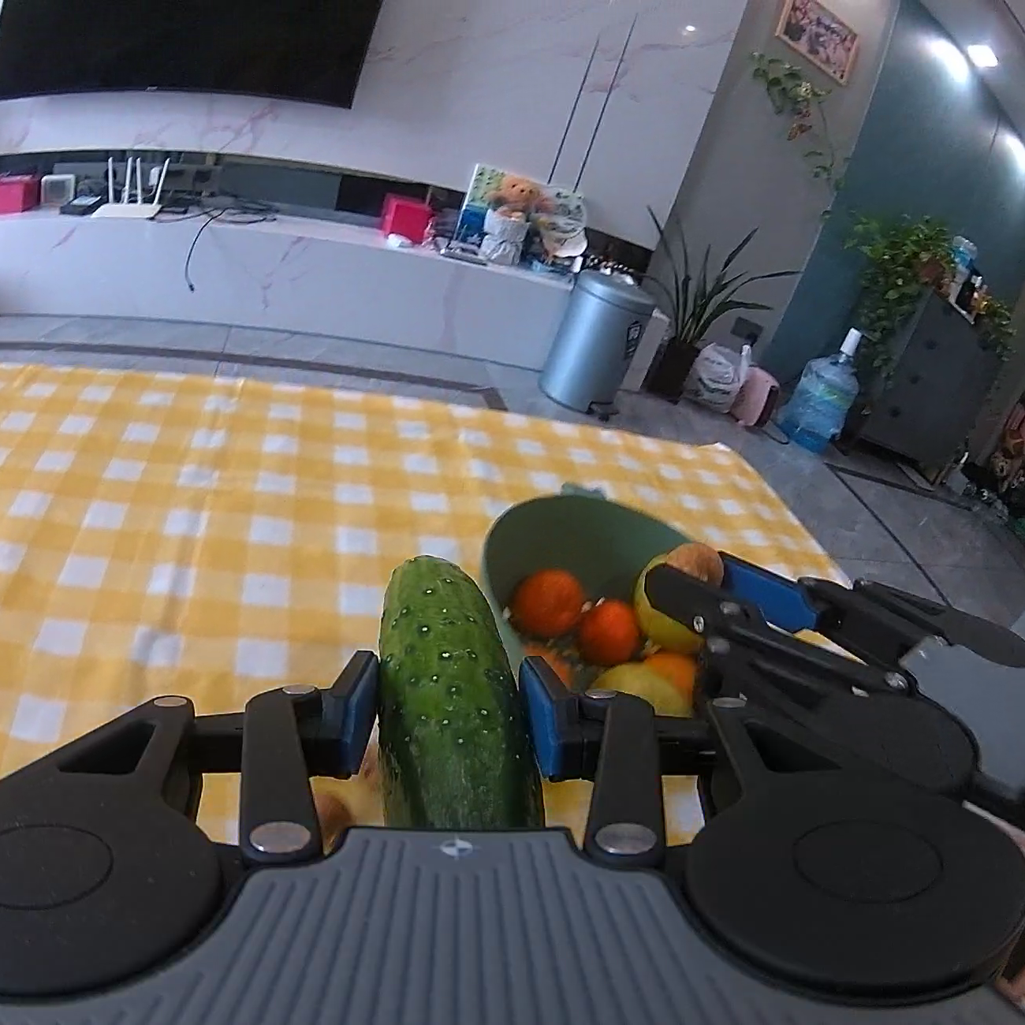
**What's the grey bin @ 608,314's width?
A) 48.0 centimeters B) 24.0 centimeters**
B)

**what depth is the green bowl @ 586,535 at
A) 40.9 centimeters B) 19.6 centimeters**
A)

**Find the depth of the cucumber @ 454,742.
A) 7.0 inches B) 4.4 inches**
B)

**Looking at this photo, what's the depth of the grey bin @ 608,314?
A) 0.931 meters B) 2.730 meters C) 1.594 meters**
C)

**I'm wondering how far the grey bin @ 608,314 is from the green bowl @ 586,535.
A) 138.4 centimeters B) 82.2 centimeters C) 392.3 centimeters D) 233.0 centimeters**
A)

